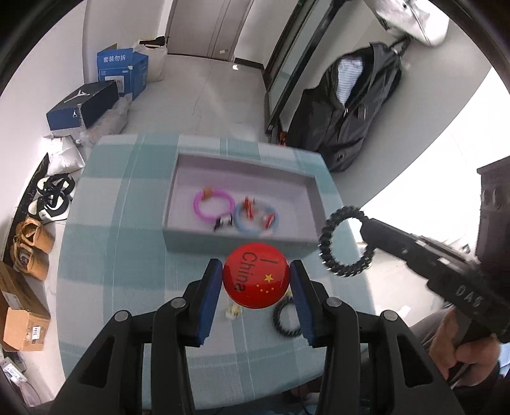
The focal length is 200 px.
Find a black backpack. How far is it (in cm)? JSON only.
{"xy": [357, 105], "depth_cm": 37.2}
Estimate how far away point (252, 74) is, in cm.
166.8
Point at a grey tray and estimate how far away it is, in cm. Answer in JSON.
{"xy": [237, 174], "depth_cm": 24.6}
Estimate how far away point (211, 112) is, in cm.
107.2
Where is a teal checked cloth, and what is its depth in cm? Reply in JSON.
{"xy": [127, 239], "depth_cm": 19.5}
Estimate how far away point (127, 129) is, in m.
0.798
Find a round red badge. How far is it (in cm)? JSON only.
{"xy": [256, 275], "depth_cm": 11.5}
